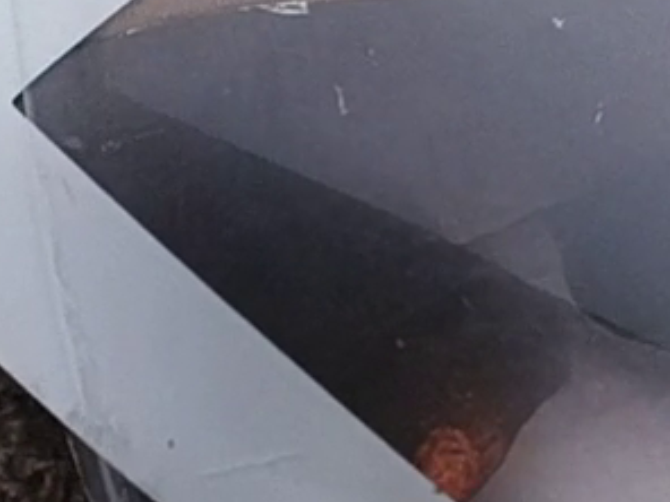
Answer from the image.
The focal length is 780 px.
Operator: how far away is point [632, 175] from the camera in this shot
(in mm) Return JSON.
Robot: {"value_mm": 128}
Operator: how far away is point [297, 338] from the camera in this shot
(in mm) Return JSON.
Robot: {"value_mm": 105}
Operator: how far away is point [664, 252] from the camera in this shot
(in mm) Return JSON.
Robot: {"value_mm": 127}
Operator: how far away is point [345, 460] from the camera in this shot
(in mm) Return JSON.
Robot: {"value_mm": 103}
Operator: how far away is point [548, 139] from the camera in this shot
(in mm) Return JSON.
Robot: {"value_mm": 124}
